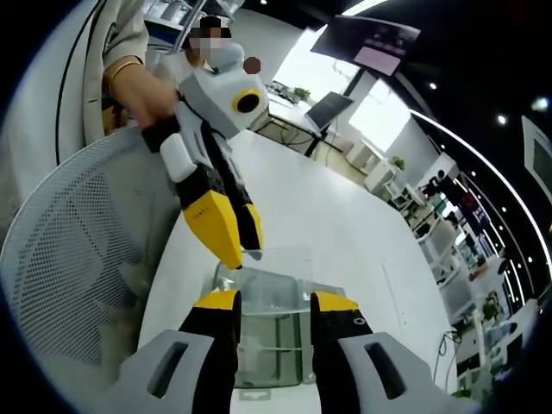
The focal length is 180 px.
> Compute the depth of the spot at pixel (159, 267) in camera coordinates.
0.210 m.
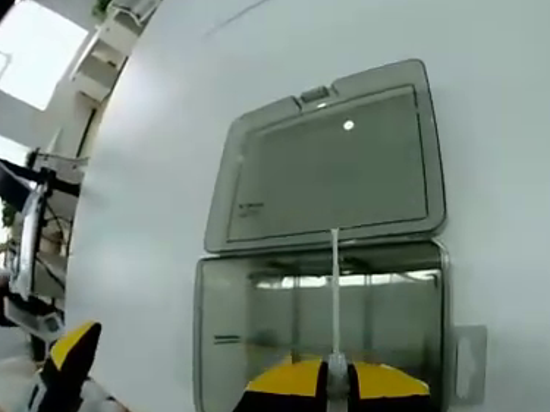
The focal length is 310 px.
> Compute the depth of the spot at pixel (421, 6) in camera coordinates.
0.212 m.
